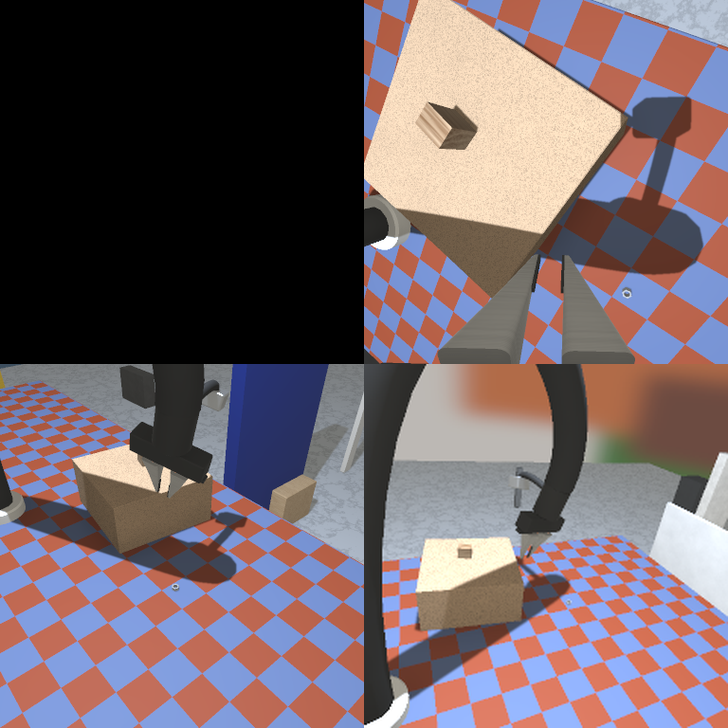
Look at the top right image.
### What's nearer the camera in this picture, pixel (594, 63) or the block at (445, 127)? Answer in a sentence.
Measured from the camera, the closer of pixel (594, 63) and the block at (445, 127) is the block at (445, 127).

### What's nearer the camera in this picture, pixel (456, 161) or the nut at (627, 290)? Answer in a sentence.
Measured from the camera, the closer of pixel (456, 161) and the nut at (627, 290) is pixel (456, 161).

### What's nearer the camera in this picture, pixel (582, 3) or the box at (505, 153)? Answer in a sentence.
Measured from the camera, the closer of pixel (582, 3) and the box at (505, 153) is the box at (505, 153).

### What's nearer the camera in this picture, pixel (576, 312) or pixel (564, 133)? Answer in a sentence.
Measured from the camera, the closer of pixel (576, 312) and pixel (564, 133) is pixel (576, 312).

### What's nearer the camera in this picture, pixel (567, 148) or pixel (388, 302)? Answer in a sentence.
Measured from the camera, the closer of pixel (567, 148) and pixel (388, 302) is pixel (567, 148).

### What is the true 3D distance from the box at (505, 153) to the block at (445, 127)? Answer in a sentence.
The distance of the box at (505, 153) from the block at (445, 127) is about 4.1 centimeters.

